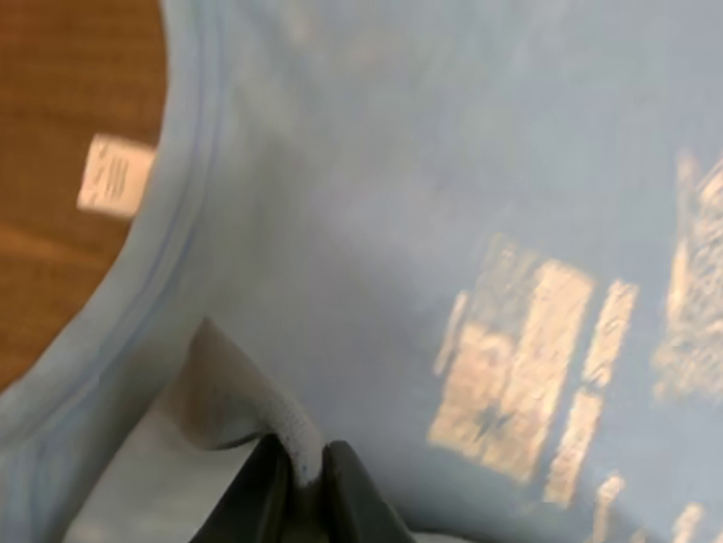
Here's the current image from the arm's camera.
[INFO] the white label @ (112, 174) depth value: 19.0 cm.
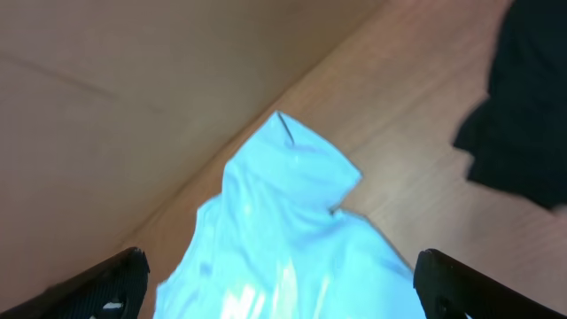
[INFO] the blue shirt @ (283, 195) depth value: 50.9 cm.
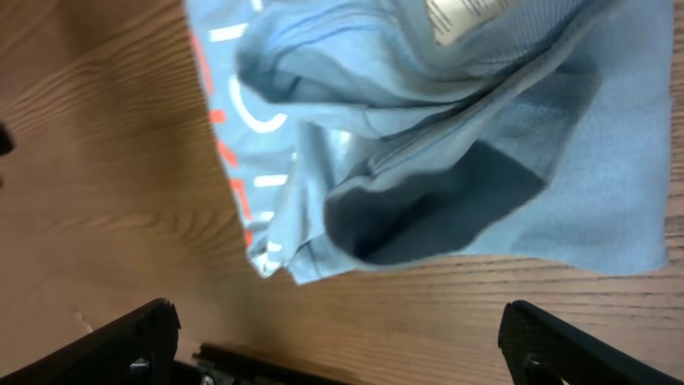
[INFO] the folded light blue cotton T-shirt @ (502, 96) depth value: 12.2 cm.
